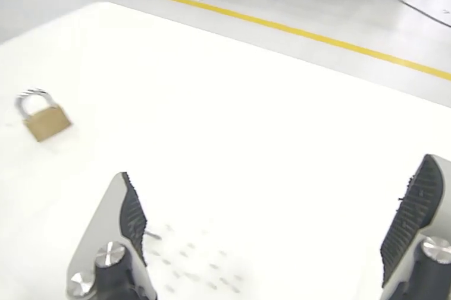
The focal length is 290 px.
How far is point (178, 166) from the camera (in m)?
0.319
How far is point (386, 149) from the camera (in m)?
0.342
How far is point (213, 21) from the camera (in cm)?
226.0
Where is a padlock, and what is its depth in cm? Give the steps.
Pixel: (42, 122)
Opposite edges: (23, 124), (55, 102)
Apparent size = sqrt((55 - 23)^2 + (124 - 102)^2) = 39 px
True size: about 4.4 cm
Depth = focal length * true size / apparent size = 290 * 4.4 / 39 = 32.7 cm
